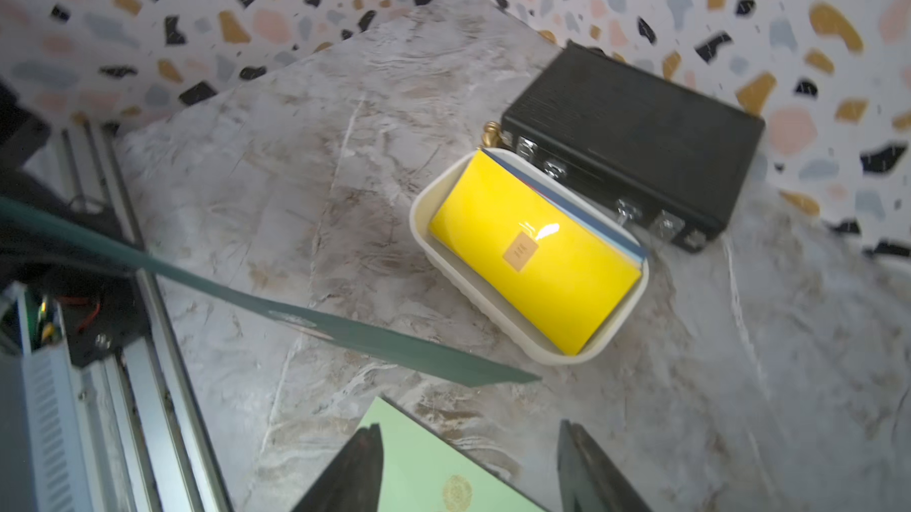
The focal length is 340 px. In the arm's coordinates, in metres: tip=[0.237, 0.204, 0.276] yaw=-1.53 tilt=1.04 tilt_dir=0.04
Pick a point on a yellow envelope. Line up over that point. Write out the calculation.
Yellow envelope: at (563, 277)
Where the gripper would land: (469, 471)
Gap right in the image ≈ 0.097 m
Gap up in the image ≈ 0.162 m
Image right, in the arm's axes = (cos(yaw), sin(yaw)) = (cos(-1.53), sin(-1.53)) = (0.041, -0.999)
Image up, in the arm's axes = (-sin(yaw), cos(yaw)) = (0.999, 0.041)
Move = gap right × image right + gap up × image up = 0.097 × (0.041, -0.999) + 0.162 × (0.999, 0.041) = (0.166, -0.090) m
Goal = tip + move = (0.237, 0.204) + (0.166, -0.090) = (0.403, 0.114) m
Length of the move = √(0.166² + (-0.090)²) = 0.189 m
Lined up before moving (within 0.02 m)? 0.189 ≥ 0.02, so no
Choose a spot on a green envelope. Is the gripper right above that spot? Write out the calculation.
Green envelope: at (445, 501)
Where the gripper would land: (469, 471)
Gap right in the image ≈ -0.021 m
Gap up in the image ≈ -0.022 m
Image right, in the arm's axes = (cos(yaw), sin(yaw)) = (cos(-1.53), sin(-1.53)) = (0.041, -0.999)
Image up, in the arm's axes = (-sin(yaw), cos(yaw)) = (0.999, 0.041)
Move = gap right × image right + gap up × image up = -0.021 × (0.041, -0.999) + (-0.022) × (0.999, 0.041) = (-0.023, 0.020) m
Goal = tip + move = (0.237, 0.204) + (-0.023, 0.020) = (0.214, 0.224) m
Length of the move = √((-0.023)² + 0.020²) = 0.030 m
Lined up (within 0.02 m)? 0.030 ≥ 0.02, so no
